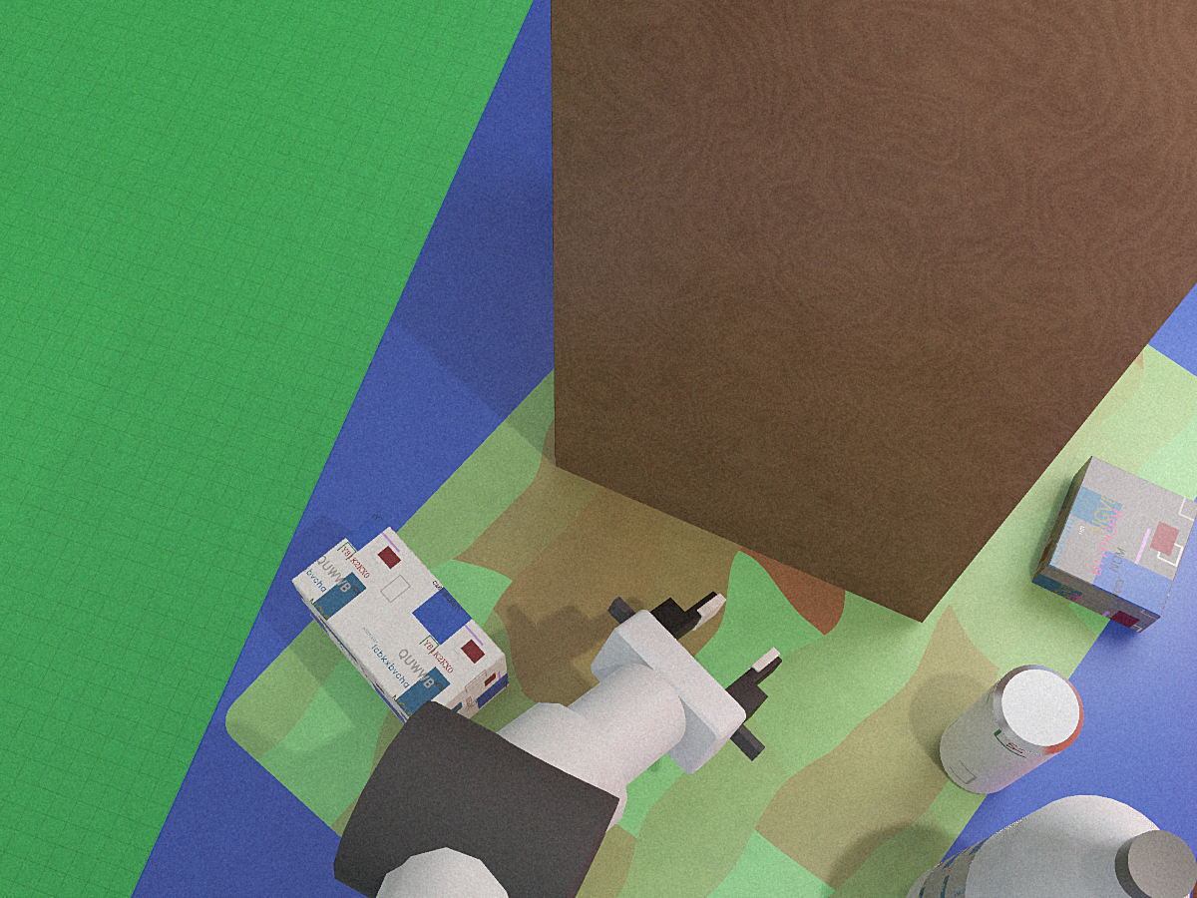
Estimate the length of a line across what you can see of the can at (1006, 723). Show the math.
Physical span ≈ 5.1 cm
Opposite edges: (986, 693), (1035, 767)
Span in the image = √((1035 − 986)² + (767 − 693)²) = 89 px
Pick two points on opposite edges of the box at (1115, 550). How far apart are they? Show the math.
Physical span ≈ 9.9 cm
Opposite edges: (1089, 609), (1146, 480)
Span in the image = √((1146 − 1089)² + (609 − 480)²) = 141 px
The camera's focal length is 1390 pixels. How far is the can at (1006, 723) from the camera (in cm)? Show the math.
Depth = focal length × physical span ÷ span in the image = 1390 × 5.1 ÷ 89 = 79.7 cm
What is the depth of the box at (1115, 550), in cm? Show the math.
Depth = focal length × physical span ÷ span in the image = 1390 × 9.9 ÷ 141 = 97.6 cm
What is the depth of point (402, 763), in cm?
65.6
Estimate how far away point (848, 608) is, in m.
0.97
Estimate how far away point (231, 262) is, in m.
2.00
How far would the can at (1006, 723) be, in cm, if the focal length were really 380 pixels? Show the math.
Depth = focal length × physical span ÷ span in the image = 380 × 5.1 ÷ 89 = 21.8 cm
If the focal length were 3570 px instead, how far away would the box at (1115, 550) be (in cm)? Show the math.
Depth = focal length × physical span ÷ span in the image = 3570 × 9.9 ÷ 141 = 250.7 cm
